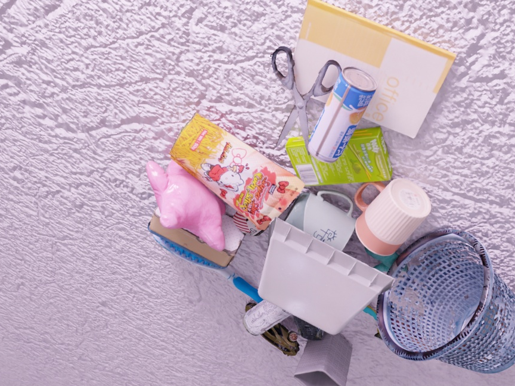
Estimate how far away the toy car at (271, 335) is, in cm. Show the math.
Opposite edges: (245, 309), (299, 350)
Physical size ≈ 15.2 cm
Size in the image = √((299 − 245)² + (350 − 309)²) = 68 px
Focal length ≈ 550 px
Distance from the camera = focal length × physical size ÷ size in the image = 550 × 15.2 ÷ 68 = 122.9 cm
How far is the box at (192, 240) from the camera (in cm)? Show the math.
Opposite edges: (153, 214), (235, 254)
Physical size ≈ 17.3 cm
Size in the image = √((235 − 153)² + (254 − 214)²) = 91 px
Distance from the camera = focal length × physical size ÷ size in the image = 550 × 17.3 ÷ 91 = 104.6 cm
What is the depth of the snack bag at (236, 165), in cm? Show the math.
Opposite edges: (184, 127), (285, 209)
Physical size ≈ 21.5 cm
Size in the image = √((285 − 184)² + (209 − 127)²) = 130 px
Distance from the camera = focal length × physical size ÷ size in the image = 550 × 21.5 ÷ 130 = 91.0 cm
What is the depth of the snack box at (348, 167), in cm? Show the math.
Opposite edges: (290, 162), (388, 151)
Physical size ≈ 15.4 cm
Size in the image = √((388 − 290)² + (162 − 151)²) = 99 px
Distance from the camera = focal length × physical size ÷ size in the image = 550 × 15.4 ÷ 99 = 85.6 cm
